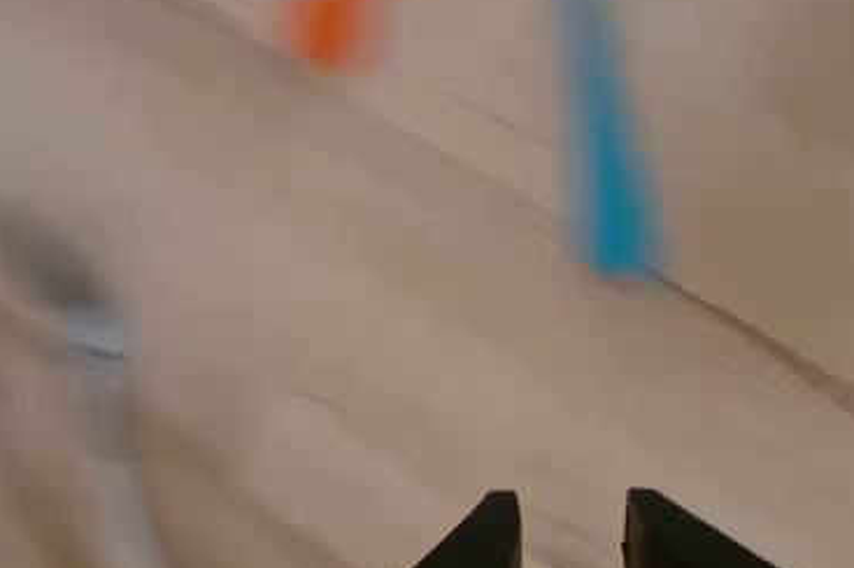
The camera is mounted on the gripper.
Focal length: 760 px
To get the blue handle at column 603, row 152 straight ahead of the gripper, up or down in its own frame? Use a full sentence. For pointing at the blue handle at column 603, row 152, the required vertical shift in the gripper frame is up.
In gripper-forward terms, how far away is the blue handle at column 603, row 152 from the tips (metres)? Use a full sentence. Along the tool axis, the blue handle at column 603, row 152 sits beyond the tool tip by 0.103 m.
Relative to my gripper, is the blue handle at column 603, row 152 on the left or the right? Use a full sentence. Relative to my fingers, the blue handle at column 603, row 152 is on my right.
